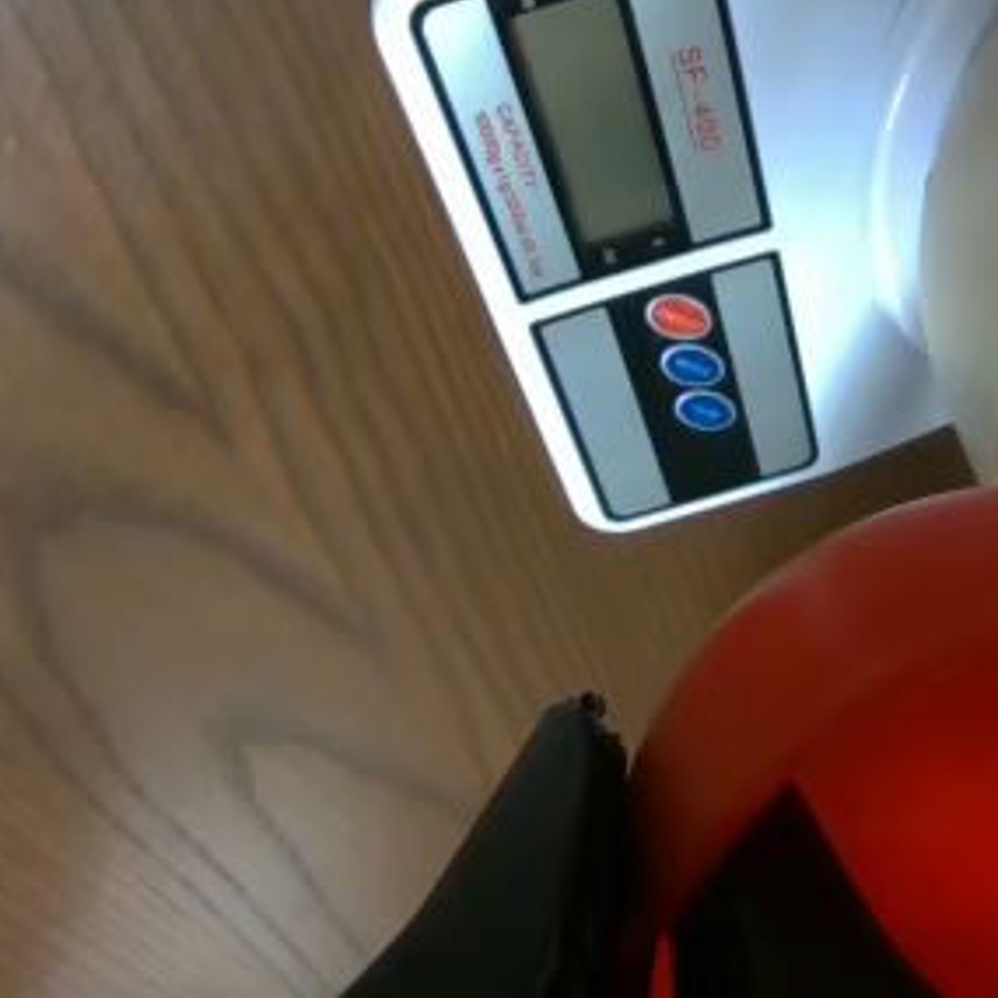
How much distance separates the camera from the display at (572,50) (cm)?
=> 20.8 centimetres
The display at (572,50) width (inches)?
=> 0.8 inches
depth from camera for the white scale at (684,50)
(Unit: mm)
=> 213 millimetres
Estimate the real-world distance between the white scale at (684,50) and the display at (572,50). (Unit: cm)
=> 2.1 centimetres
